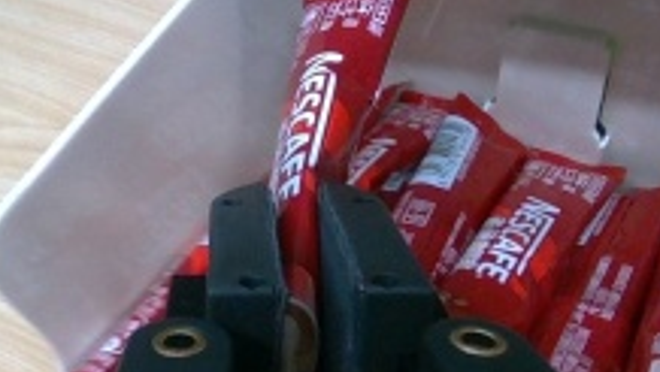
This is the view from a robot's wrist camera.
How far is the point at (585,131) from the point at (258,22)?
[A] 6.7 inches
[B] 3.7 inches
[B]
How far is the point at (407,182) from the point at (643,270)?
[A] 4.0 inches
[B] 1.3 inches
[C] 0.8 inches
[D] 2.3 inches
[D]
How far is the point at (171,116) from the point at (49,207)?
[A] 1.5 inches
[B] 3.6 inches
[C] 2.3 inches
[A]
What depth does the camera see the point at (643,270) at?
[A] 4.6 inches
[B] 9.4 inches
[C] 6.6 inches
[D] 13.5 inches
[C]
